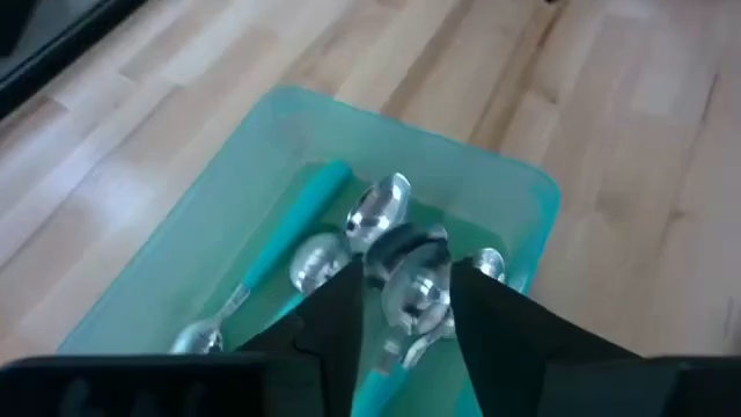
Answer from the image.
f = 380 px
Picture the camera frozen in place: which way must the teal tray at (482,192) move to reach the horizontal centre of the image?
left
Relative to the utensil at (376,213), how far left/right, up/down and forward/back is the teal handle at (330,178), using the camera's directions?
3.3 centimetres to the left; 2.5 centimetres up; 2.4 centimetres forward
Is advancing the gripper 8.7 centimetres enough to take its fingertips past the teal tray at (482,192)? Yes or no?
no
